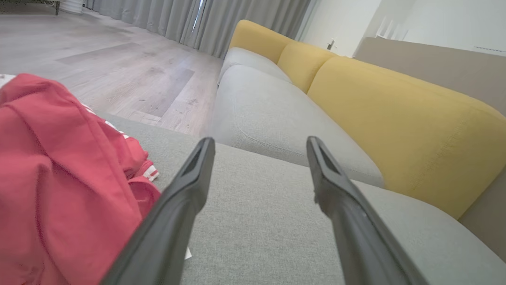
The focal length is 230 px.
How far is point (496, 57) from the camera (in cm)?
87.3
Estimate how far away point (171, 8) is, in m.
3.203
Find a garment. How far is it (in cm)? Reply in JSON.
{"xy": [49, 163], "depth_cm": 13.1}
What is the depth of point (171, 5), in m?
3.193
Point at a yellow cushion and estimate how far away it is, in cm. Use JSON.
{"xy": [435, 137], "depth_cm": 70.7}
